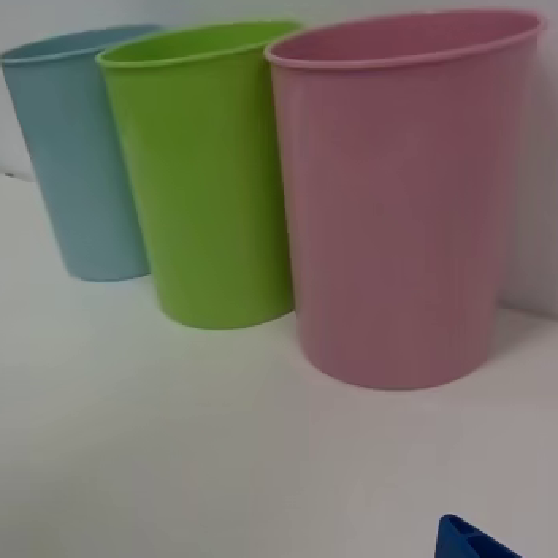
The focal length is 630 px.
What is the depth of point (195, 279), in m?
0.522
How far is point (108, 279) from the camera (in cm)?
65.7
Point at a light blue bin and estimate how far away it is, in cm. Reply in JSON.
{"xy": [61, 103], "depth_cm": 54.2}
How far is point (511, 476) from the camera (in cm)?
36.5
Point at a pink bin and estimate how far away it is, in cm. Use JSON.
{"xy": [398, 167], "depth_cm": 35.6}
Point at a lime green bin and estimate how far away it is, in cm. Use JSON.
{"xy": [198, 132], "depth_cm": 44.7}
